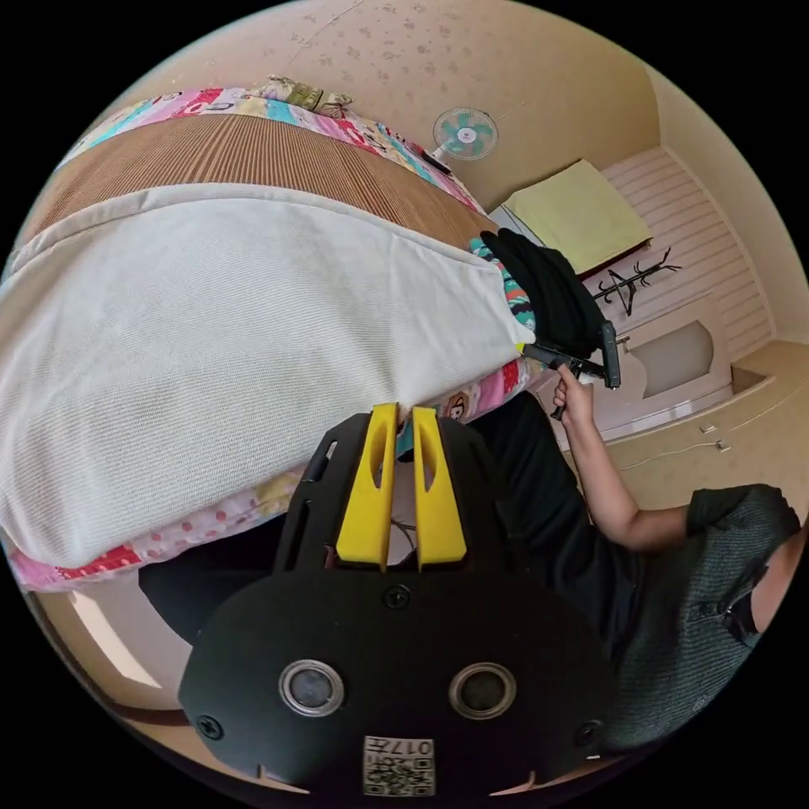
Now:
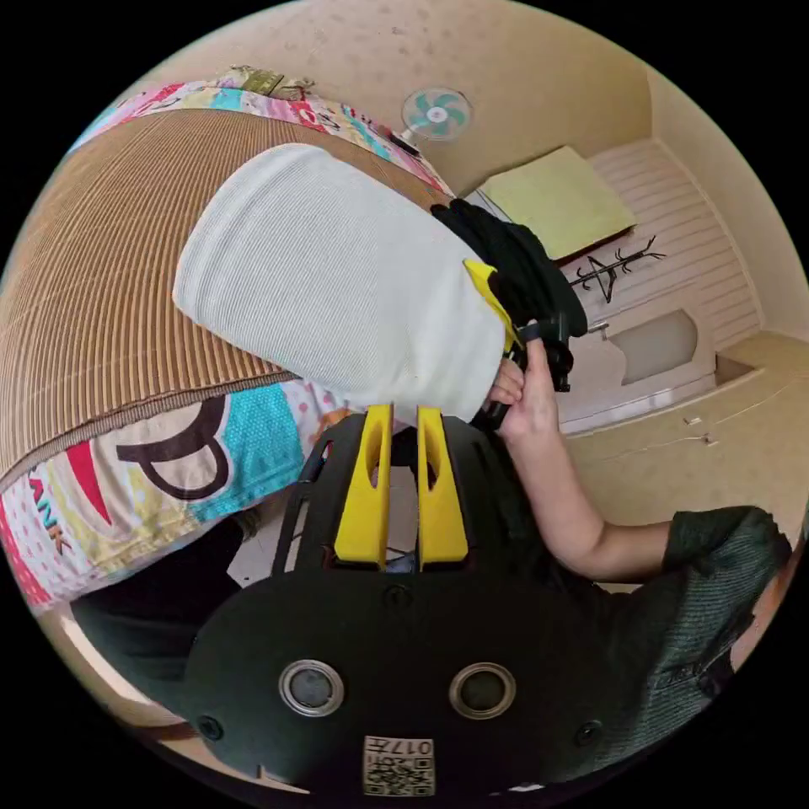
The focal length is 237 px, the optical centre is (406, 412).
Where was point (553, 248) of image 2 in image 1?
[576, 262]
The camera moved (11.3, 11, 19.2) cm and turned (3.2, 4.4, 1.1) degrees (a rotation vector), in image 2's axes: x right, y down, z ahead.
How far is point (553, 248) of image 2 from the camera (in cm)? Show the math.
Match in image 1: (576, 262)
Lens distortion: too large to triangulate
Depth by eye ≈ 129.8 cm
